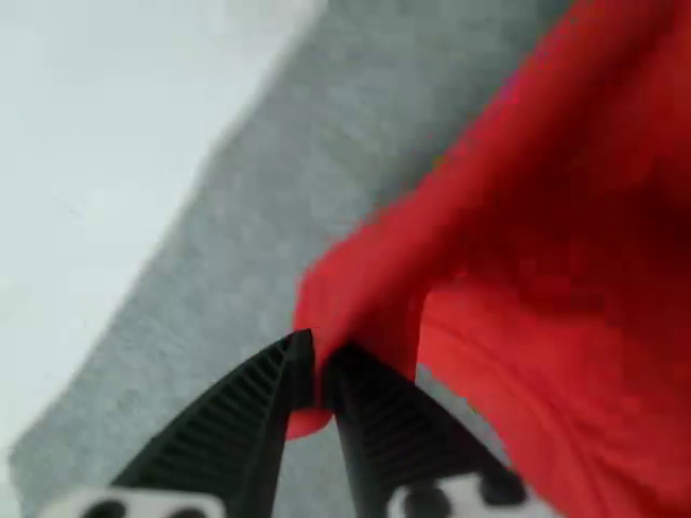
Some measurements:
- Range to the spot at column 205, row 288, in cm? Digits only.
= 29.7
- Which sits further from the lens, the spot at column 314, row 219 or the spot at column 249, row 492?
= spot at column 314, row 219
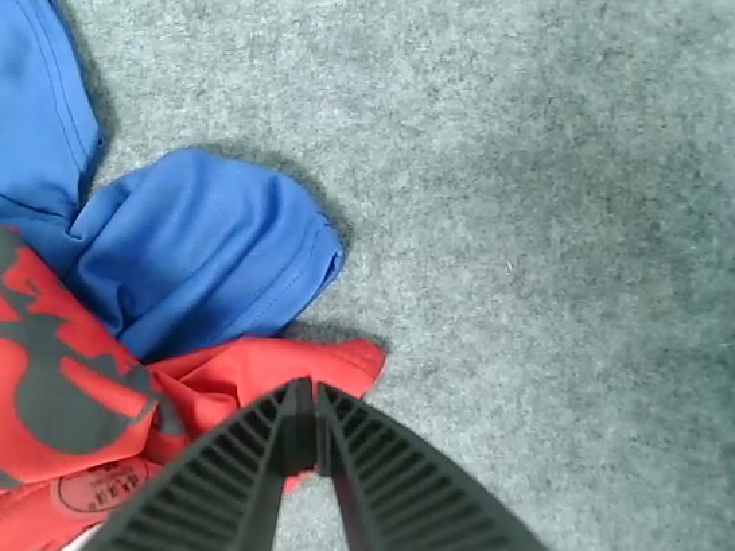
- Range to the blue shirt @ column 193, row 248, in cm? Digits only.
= 26.0
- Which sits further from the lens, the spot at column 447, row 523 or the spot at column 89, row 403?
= spot at column 89, row 403
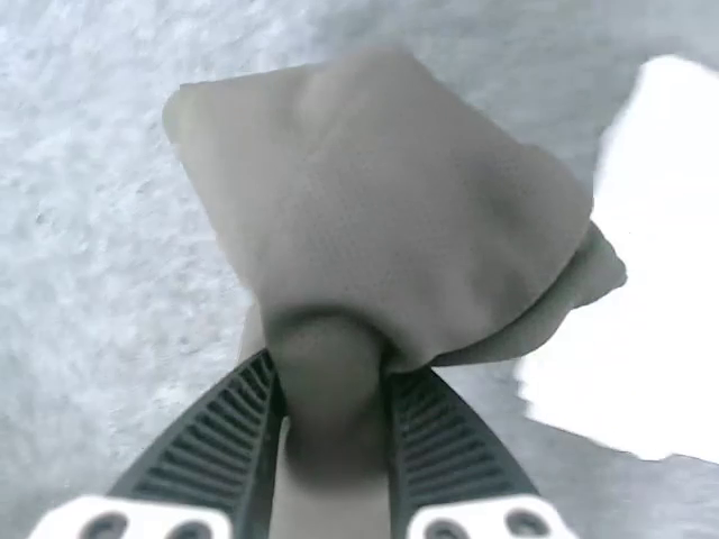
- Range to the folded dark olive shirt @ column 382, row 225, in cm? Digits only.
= 11.1
